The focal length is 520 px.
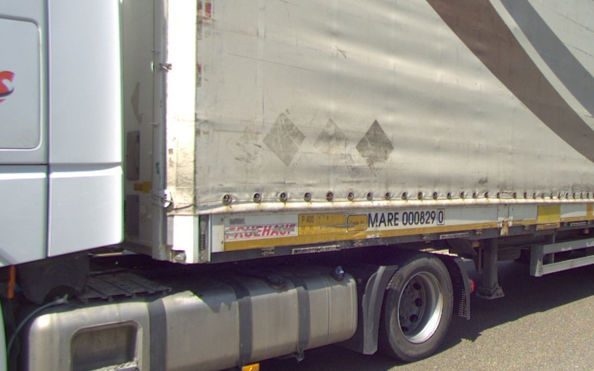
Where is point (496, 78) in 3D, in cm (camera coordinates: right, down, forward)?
(196, -102, 495)

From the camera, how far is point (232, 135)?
3.22m

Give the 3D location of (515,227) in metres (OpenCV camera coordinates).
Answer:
(2.25, 0.42, 5.19)

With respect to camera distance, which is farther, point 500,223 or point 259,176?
point 500,223

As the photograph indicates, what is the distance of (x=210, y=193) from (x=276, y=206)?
44 cm

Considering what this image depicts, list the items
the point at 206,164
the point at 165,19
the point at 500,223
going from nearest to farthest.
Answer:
1. the point at 165,19
2. the point at 206,164
3. the point at 500,223

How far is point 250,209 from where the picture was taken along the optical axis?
328cm

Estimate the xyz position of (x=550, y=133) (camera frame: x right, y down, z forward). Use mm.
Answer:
(2859, -571, 5634)

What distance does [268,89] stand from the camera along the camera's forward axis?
11.1 ft

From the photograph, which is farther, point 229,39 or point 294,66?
point 294,66

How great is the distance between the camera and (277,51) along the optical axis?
3.39m

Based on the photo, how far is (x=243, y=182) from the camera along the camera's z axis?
3264 millimetres

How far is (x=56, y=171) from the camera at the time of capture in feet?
8.99

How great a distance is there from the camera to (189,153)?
3.23 m

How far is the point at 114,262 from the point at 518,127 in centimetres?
408

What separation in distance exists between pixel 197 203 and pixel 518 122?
358 centimetres

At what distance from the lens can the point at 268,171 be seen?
3374 millimetres

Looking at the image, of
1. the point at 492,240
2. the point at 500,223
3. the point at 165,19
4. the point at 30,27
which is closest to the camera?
the point at 30,27

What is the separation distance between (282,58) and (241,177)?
80cm

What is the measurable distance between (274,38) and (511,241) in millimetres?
4411

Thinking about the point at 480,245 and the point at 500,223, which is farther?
the point at 480,245

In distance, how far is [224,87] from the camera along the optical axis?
3.19 m

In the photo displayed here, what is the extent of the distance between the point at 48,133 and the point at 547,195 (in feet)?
16.1
